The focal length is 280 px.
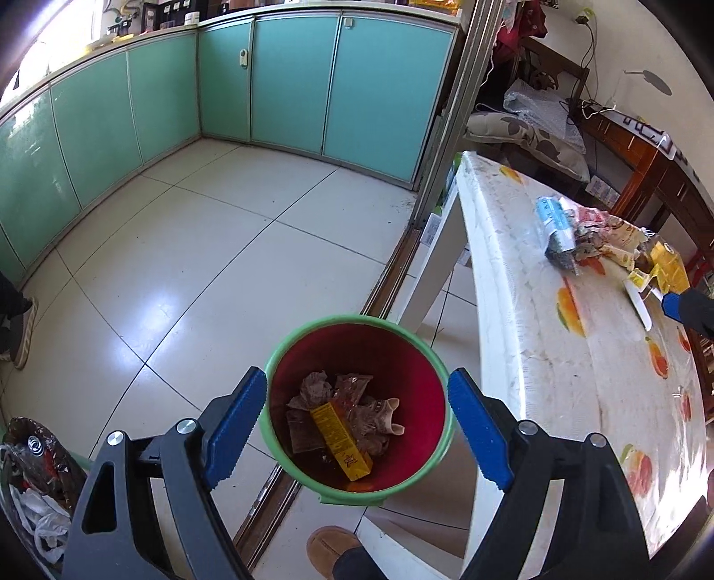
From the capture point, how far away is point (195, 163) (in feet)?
3.470

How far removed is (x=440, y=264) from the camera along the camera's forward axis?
484 millimetres

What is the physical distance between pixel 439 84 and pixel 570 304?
91.5 cm

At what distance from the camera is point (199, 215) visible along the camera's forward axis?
832 mm

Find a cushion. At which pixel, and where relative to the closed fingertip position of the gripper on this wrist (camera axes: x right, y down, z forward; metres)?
[526, 134], offset (0.560, -0.586, 0.525)

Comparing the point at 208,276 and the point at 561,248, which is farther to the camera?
the point at 208,276

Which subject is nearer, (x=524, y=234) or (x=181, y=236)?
(x=524, y=234)

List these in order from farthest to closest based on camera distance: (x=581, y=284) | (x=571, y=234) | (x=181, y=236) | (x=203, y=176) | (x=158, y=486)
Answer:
(x=203, y=176)
(x=181, y=236)
(x=158, y=486)
(x=581, y=284)
(x=571, y=234)

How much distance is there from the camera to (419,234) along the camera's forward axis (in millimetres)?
917

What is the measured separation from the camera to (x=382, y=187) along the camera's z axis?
42.16 inches

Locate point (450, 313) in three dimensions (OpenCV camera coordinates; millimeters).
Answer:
(257, 37, 732)

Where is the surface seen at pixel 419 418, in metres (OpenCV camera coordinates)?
(0.098, 0.188, 0.402)

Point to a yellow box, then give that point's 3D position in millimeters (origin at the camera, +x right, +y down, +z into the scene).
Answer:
(340, 439), at (-27, 222, 400)

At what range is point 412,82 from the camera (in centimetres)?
73.1

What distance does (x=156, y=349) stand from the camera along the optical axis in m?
0.538

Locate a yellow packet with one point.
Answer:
(666, 264)

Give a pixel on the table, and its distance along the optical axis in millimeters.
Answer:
[536, 357], 148 millimeters

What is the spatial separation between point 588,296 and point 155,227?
3.767 feet

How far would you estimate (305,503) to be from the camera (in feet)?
1.363

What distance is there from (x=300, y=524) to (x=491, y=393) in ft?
1.540

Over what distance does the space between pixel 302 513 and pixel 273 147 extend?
1.421 meters
